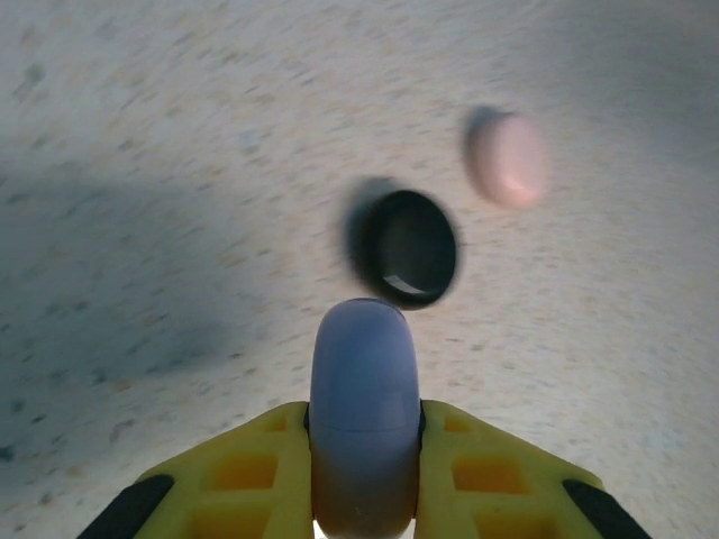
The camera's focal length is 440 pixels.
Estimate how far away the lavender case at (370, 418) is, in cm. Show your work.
Actual size ≈ 1.9 cm
Edge pixels: (309, 418), (419, 418)
Size in pixels = 419 - 309 = 110 px
Distance from the camera = focal length × actual size / size in pixels = 440 × 1.9 / 110 = 7.6 cm
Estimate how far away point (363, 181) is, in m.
0.19
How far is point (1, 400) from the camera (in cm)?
11.3
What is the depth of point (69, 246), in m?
0.12
